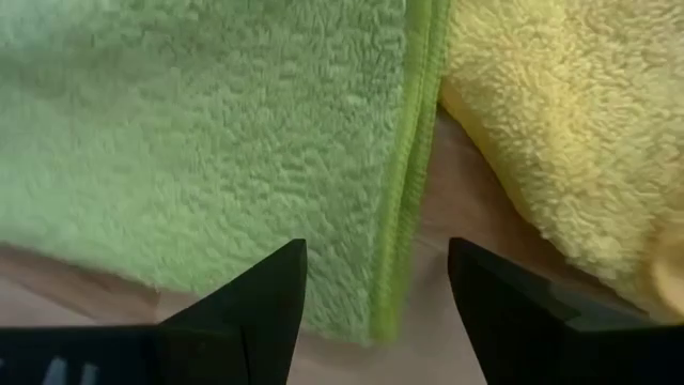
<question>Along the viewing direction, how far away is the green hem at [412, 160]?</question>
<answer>The camera is 11.0 centimeters from the green hem at [412, 160].</answer>
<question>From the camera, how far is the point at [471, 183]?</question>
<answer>11.0 centimeters from the camera.</answer>
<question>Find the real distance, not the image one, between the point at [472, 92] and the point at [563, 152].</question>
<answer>About 3.0 centimeters apart.</answer>
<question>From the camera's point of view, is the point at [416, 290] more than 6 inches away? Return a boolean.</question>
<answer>False</answer>
